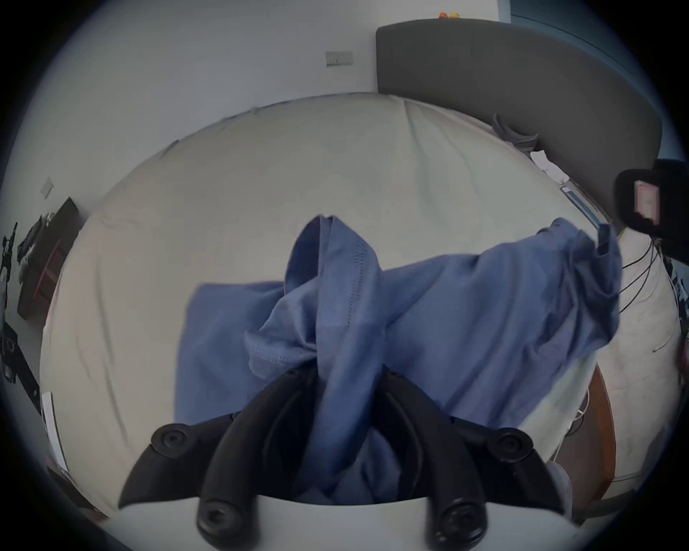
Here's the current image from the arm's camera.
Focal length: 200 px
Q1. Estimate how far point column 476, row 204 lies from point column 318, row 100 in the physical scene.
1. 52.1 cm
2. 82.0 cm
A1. 2

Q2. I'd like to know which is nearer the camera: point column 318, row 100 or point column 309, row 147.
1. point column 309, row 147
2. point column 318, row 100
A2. 1

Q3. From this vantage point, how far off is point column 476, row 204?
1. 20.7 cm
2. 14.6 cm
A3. 1

